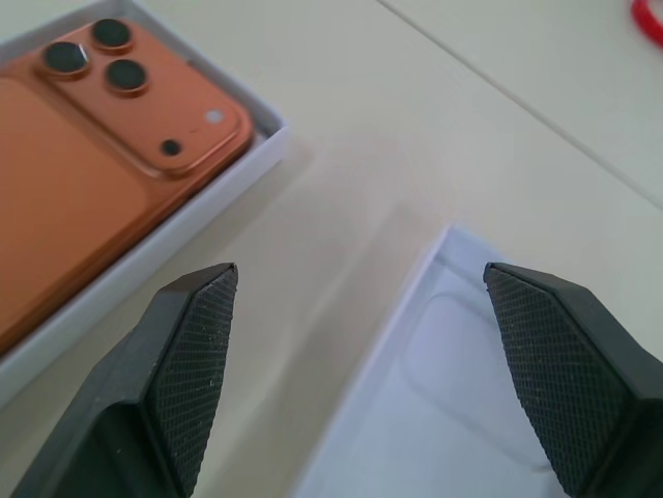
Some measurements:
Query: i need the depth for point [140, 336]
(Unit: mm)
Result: It's 66 mm away.
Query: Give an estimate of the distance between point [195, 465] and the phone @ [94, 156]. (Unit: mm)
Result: About 113 mm.
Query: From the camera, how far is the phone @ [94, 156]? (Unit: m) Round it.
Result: Close to 0.14 m.
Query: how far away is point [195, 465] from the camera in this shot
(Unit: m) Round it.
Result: Estimated at 0.07 m.
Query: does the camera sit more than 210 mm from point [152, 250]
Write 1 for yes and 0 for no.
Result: 0
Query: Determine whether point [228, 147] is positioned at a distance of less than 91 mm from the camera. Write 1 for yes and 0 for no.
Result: 0
